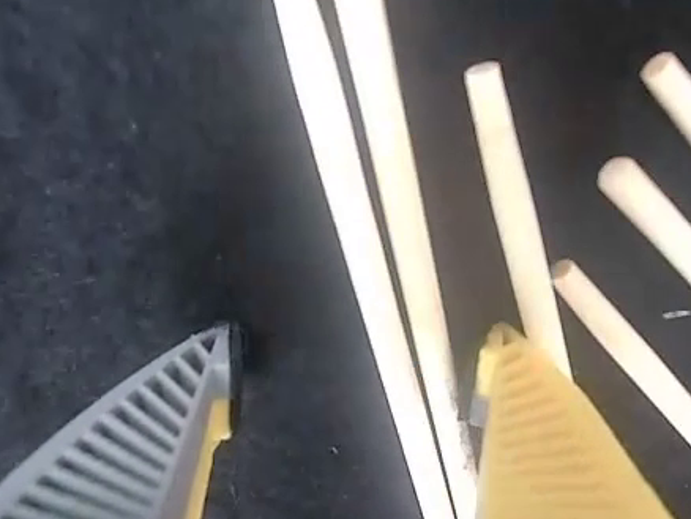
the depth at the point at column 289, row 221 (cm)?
That's 10.7 cm.
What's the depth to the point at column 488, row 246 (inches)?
Approximately 4.5 in.
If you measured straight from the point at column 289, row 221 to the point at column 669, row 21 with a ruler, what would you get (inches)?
~2.3 in
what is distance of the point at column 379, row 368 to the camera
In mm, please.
Depth: 123 mm.
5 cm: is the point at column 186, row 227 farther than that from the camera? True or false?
True
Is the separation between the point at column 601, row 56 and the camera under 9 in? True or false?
True
